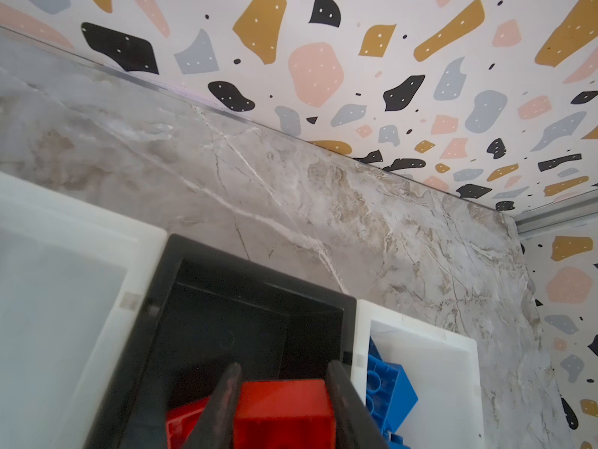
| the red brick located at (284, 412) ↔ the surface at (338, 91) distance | 26.7 centimetres |
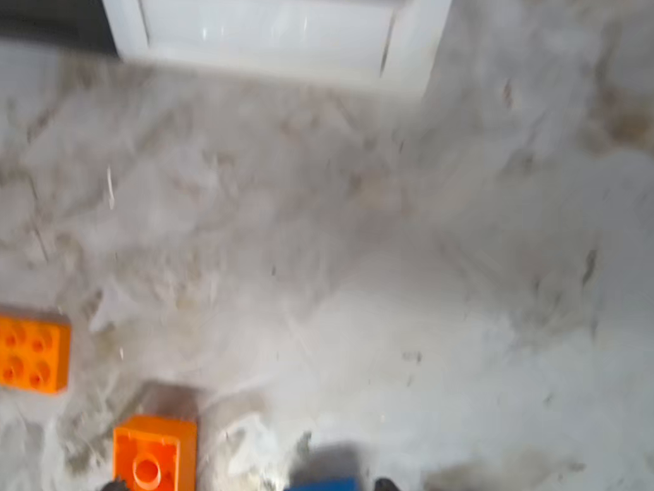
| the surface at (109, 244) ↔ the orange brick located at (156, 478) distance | 10.3 centimetres |
